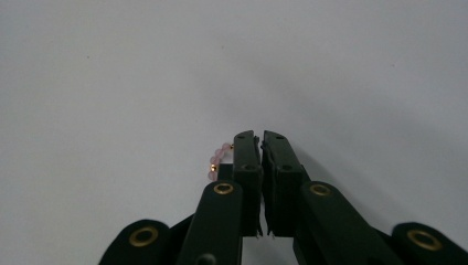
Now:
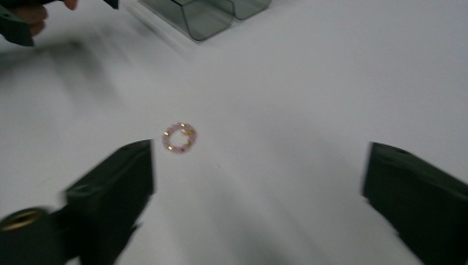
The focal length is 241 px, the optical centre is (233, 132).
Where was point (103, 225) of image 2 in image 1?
on the gripper
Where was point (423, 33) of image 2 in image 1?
out of view
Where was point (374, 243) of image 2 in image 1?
[221, 101]
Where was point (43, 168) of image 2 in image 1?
out of view
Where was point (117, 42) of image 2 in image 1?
out of view
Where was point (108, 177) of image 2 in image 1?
on the gripper
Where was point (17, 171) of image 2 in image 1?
out of view
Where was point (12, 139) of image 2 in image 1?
out of view
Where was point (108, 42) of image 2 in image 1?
out of view
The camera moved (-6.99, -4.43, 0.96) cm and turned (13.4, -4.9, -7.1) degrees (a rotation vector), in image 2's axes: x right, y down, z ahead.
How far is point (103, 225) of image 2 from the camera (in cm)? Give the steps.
Same point in image 1: it moves with the camera, so can't triangulate
Depth ≈ 5.5 cm
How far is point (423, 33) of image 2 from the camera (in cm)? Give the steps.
Same point in image 1: out of view, so can't triangulate
Depth ≈ 22.1 cm
